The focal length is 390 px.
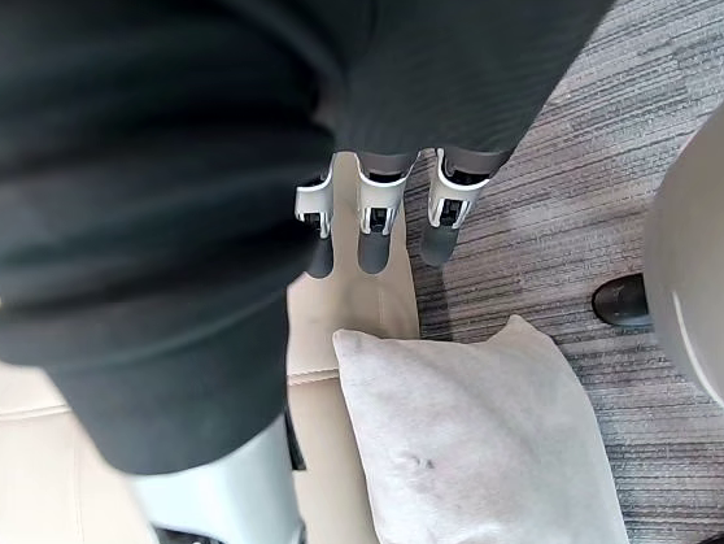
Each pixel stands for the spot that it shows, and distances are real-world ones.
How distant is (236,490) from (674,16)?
73.2 cm

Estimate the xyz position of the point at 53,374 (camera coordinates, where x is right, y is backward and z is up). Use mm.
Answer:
(-47, -56, -16)

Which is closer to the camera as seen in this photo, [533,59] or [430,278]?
[533,59]

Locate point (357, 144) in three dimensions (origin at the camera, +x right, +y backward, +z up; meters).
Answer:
(-0.001, -0.087, 0.027)

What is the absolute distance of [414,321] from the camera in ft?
2.045

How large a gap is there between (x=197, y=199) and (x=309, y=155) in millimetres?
20

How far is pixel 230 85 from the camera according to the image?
0.164 ft

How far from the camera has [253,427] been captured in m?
0.068

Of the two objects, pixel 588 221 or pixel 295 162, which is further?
pixel 588 221

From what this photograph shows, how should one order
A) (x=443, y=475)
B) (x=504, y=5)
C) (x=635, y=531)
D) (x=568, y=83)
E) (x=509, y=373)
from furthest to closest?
(x=568, y=83) > (x=635, y=531) > (x=509, y=373) > (x=443, y=475) > (x=504, y=5)

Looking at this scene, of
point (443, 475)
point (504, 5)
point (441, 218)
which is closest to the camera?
point (504, 5)

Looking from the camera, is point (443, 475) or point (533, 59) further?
point (443, 475)

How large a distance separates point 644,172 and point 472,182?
51.9 cm

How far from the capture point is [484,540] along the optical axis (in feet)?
0.951

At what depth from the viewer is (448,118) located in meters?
0.083

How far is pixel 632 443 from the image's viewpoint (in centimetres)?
49.8

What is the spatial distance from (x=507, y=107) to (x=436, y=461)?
30.1 cm

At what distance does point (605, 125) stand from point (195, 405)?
2.126 feet

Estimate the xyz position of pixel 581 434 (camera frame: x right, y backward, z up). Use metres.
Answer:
(0.234, -0.417, -0.173)

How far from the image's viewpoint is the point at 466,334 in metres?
0.609

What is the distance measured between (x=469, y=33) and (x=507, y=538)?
0.344m

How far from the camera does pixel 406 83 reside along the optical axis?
0.237 feet

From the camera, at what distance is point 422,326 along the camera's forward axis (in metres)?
0.642
